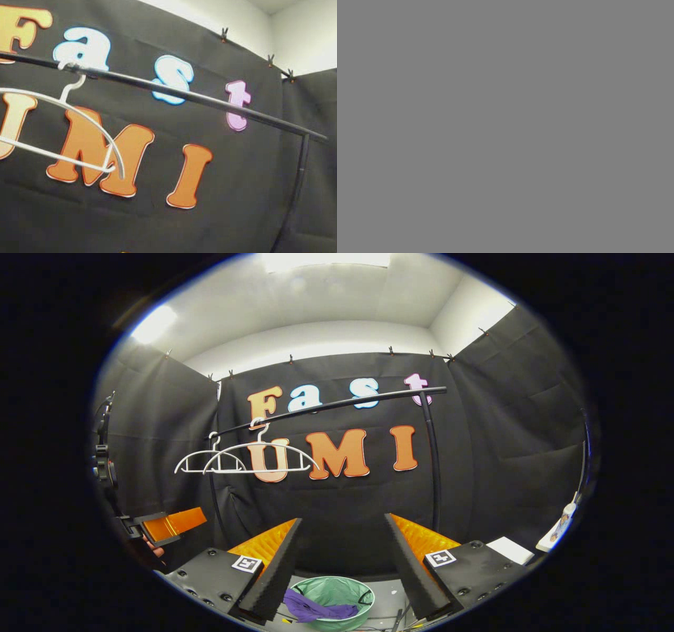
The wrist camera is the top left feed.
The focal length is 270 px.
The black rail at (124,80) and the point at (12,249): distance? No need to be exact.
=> 825 mm
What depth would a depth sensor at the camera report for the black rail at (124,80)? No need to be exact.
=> 445 mm
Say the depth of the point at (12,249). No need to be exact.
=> 747 mm
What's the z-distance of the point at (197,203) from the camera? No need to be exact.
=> 1032 mm
